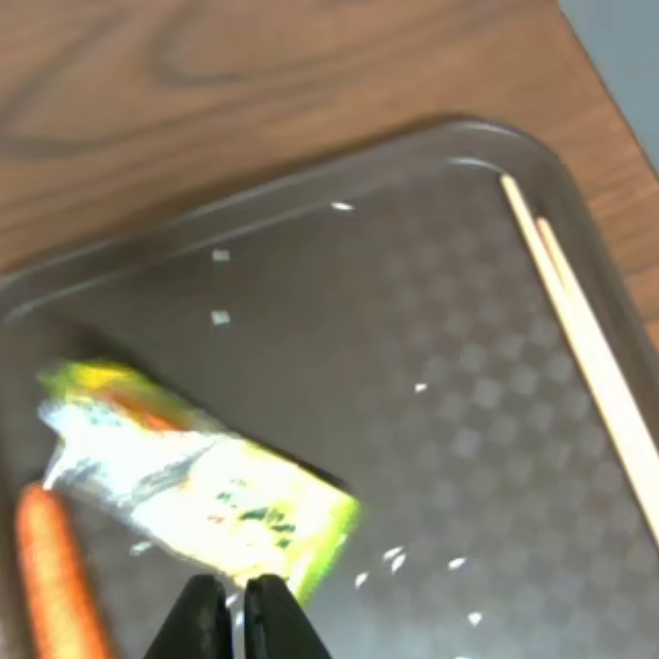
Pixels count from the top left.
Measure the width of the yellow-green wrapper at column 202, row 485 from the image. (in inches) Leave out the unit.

2

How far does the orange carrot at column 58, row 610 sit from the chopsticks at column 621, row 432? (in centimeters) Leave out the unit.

25

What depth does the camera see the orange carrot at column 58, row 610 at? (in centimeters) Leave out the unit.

27

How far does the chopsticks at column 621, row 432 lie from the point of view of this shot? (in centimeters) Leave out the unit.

29

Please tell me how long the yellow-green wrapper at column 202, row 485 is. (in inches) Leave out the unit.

6

